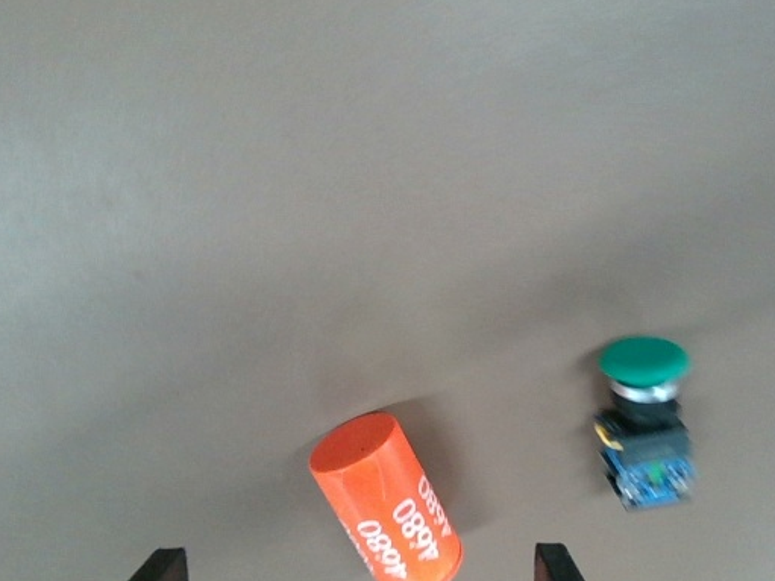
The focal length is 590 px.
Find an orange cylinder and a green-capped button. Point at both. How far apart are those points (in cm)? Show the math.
Orange cylinder: at (369, 474), depth ≈ 26.0 cm
Green-capped button: at (642, 361), depth ≈ 26.5 cm
Difference in the image plane ≈ 13.3 cm
Depth difference = 26.5 - 26.0 = 0.5 cm
Straight-line distance = sqrt(difference in the image plane^2 + depth difference^2) = sqrt(13.3^2 + 0.5^2) = 13.3 cm
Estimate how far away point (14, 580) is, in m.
0.315
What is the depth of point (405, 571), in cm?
27.1
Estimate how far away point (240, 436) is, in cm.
29.4
